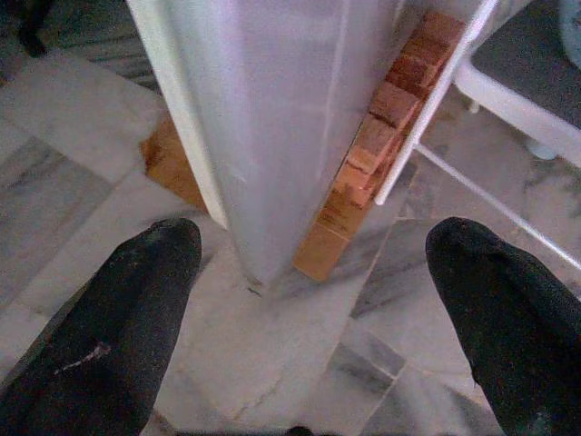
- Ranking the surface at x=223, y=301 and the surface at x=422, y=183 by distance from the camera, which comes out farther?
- the surface at x=422, y=183
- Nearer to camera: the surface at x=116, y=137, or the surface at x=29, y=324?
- the surface at x=29, y=324
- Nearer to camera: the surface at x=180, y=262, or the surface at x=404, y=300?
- the surface at x=180, y=262
